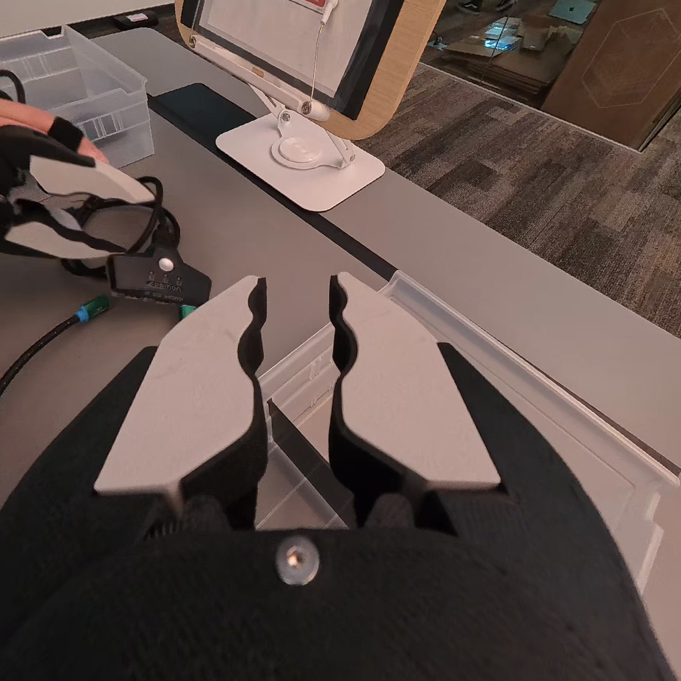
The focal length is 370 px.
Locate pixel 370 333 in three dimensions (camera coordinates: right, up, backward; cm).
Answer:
(0.7, 0.3, -9.9)

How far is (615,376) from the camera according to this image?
1.353 feet

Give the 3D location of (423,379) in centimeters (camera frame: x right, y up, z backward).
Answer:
(1.8, -0.8, -8.8)

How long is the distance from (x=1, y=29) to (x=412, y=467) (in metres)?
3.306

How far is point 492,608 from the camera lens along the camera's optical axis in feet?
0.169

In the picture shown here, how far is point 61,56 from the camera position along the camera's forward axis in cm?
46.0

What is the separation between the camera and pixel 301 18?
0.326 metres

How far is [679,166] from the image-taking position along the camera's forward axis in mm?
2126

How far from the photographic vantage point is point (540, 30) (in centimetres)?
251.8

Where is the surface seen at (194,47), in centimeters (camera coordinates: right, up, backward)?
(-17.1, 34.5, -38.6)

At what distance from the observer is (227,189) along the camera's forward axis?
1.537 ft

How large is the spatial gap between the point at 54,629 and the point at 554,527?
70 millimetres

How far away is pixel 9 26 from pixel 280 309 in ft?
10.059

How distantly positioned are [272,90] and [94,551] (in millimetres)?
424

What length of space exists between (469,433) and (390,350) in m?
0.026

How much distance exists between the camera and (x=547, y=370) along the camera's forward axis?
1.322 ft

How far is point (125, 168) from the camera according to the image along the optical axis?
46.2cm
